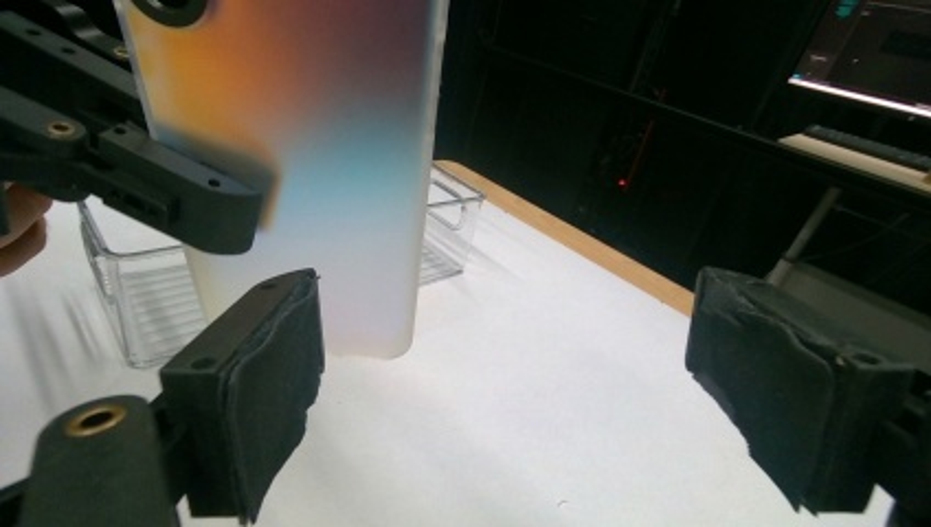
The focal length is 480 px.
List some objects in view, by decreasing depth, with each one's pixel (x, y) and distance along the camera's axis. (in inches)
computer monitor: [877, 53]; 48.8 in
black keyboard: [820, 132]; 47.9 in
clear plastic tray: [453, 205]; 15.6 in
clear plastic tray: [146, 288]; 12.2 in

